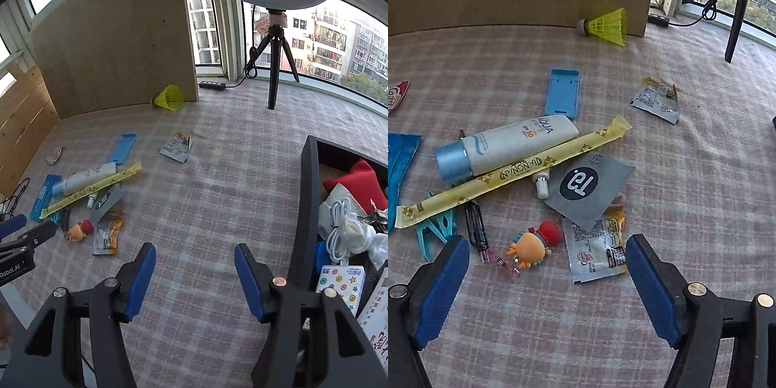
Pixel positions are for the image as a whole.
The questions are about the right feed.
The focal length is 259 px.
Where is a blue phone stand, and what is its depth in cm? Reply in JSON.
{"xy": [562, 91], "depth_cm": 30.0}
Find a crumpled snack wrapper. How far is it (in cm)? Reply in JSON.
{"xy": [600, 248], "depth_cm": 21.1}
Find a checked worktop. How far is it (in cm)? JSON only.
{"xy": [698, 177], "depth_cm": 24.7}
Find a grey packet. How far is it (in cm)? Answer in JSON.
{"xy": [589, 188], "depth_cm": 22.4}
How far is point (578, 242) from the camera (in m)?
0.217
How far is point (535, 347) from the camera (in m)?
0.179
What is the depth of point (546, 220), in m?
0.221
